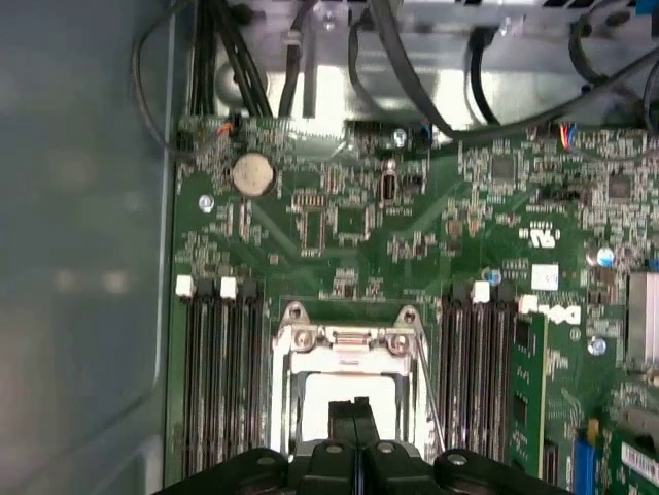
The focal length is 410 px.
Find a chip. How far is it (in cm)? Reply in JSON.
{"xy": [501, 164], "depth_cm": 20.1}
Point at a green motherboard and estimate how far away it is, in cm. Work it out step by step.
Pixel: (518, 241)
Edge pixels: (170, 299), (652, 313)
Span in pixels = sqrt((652 - 170)**2 + (313 - 299)**2) = 482 px
True span ~ 22.8 cm
Depth = focal length * true span / span in pixels = 410 * 22.8 / 482 = 19.4 cm
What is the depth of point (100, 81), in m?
0.141
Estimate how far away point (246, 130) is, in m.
0.204
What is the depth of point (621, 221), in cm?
20.0
